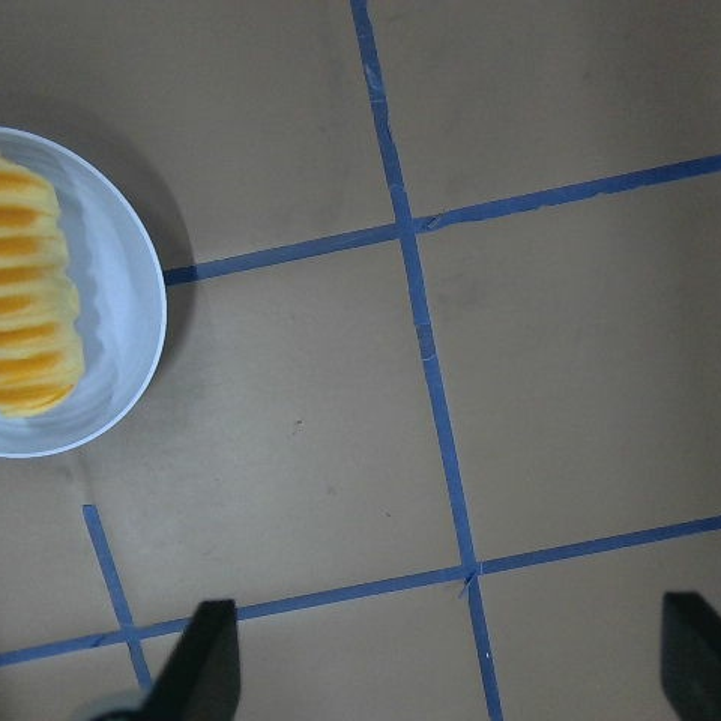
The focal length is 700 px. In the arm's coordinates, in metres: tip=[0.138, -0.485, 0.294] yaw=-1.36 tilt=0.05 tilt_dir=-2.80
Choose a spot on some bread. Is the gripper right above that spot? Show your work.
Bread: at (15, 293)
Spot straight below the gripper: (409, 376)
Gap right in the picture ≈ -0.225 m
Gap up in the picture ≈ 0.062 m
Picture right, in the arm's axes = (cos(yaw), sin(yaw)) = (cos(-1.36), sin(-1.36)) = (0.209, -0.978)
Picture up, in the arm's axes = (-sin(yaw), cos(yaw)) = (0.978, 0.209)
Move = gap right × picture right + gap up × picture up = -0.225 × (0.209, -0.978) + 0.062 × (0.978, 0.209) = (0.014, 0.233) m
Target = tip + move = (0.138, -0.485) + (0.014, 0.233) = (0.152, -0.252) m
Distance to move = √(0.014² + 0.233²) = 0.233 m
Lined up (within 0.02 m)? 0.233 ≥ 0.02, so no
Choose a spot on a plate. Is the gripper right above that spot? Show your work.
Plate: at (114, 266)
Spot straight below the gripper: (409, 376)
Gap right in the picture ≈ -0.183 m
Gap up in the picture ≈ 0.075 m
Picture right, in the arm's axes = (cos(yaw), sin(yaw)) = (cos(-1.36), sin(-1.36)) = (0.209, -0.978)
Picture up, in the arm's axes = (-sin(yaw), cos(yaw)) = (0.978, 0.209)
Move = gap right × picture right + gap up × picture up = -0.183 × (0.209, -0.978) + 0.075 × (0.978, 0.209) = (0.035, 0.195) m
Target = tip + move = (0.138, -0.485) + (0.035, 0.195) = (0.173, -0.290) m
Distance to move = √(0.035² + 0.195²) = 0.198 m
Lined up (within 0.02 m)? 0.198 ≥ 0.02, so no
